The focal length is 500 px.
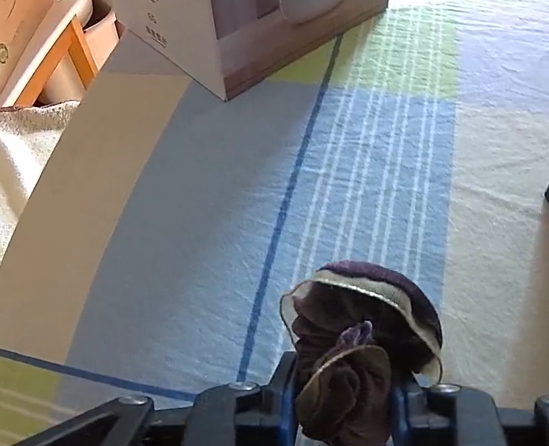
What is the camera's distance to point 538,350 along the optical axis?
175 mm

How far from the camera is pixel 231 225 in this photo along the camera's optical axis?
0.220 m

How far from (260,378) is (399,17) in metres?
0.240

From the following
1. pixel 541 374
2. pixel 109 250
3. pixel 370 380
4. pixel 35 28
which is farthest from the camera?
pixel 35 28

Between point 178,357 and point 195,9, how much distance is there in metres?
0.157

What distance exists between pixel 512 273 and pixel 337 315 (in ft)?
0.350

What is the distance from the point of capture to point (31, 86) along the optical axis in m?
0.906

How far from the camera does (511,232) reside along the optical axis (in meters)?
0.205

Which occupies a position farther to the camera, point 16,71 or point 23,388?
point 16,71

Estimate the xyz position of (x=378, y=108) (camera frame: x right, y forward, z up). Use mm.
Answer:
(53, 253, 60)

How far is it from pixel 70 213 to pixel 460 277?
183mm

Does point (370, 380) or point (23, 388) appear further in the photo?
point (23, 388)

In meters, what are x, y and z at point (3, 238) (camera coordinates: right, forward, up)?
(-0.352, 0.581, -0.017)

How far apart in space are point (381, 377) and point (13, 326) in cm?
16.9

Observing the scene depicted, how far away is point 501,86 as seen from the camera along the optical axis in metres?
0.257

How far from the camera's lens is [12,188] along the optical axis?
0.622 metres

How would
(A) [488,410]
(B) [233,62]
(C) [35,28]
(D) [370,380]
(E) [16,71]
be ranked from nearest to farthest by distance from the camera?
(A) [488,410]
(D) [370,380]
(B) [233,62]
(E) [16,71]
(C) [35,28]

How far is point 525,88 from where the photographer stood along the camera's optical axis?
0.256 metres

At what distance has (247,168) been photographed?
0.780ft

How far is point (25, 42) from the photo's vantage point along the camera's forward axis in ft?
3.026

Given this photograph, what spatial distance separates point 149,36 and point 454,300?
0.231m

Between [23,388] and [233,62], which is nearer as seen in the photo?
[23,388]

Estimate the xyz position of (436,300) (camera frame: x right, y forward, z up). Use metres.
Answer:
(0.065, 0.192, -0.031)
